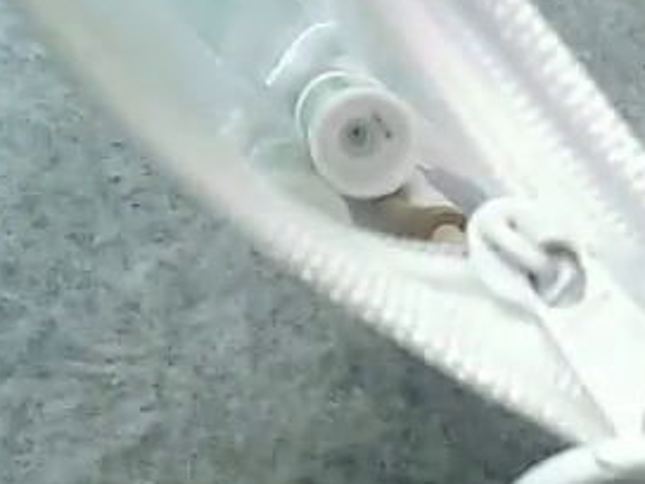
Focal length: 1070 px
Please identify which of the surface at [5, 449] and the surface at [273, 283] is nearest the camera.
the surface at [5, 449]
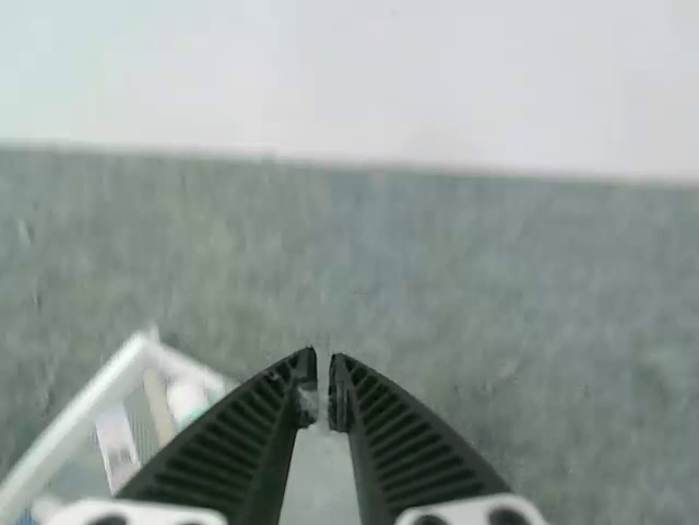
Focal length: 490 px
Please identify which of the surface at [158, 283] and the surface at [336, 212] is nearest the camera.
the surface at [158, 283]
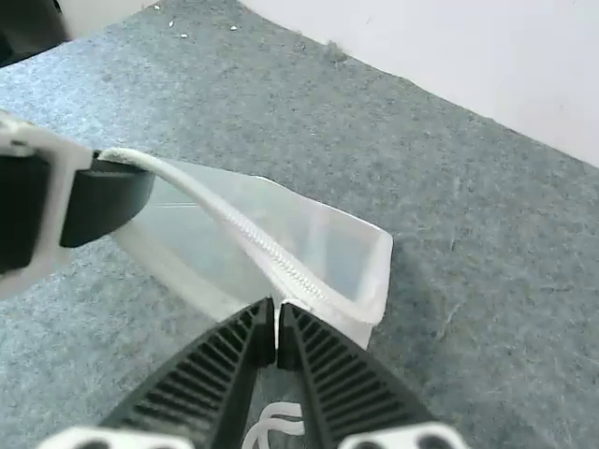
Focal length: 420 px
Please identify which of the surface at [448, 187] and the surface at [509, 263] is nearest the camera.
the surface at [509, 263]
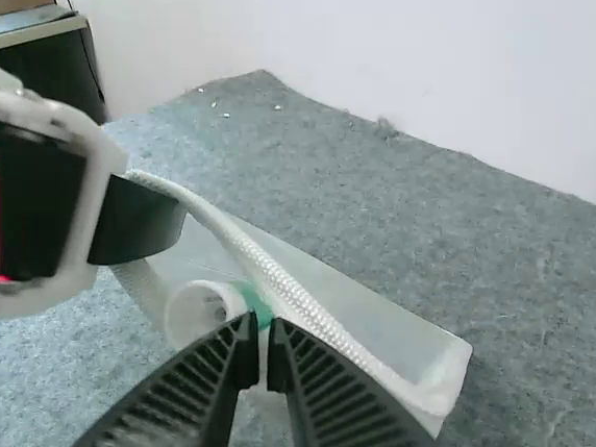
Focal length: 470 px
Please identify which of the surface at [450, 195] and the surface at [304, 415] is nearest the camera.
the surface at [304, 415]
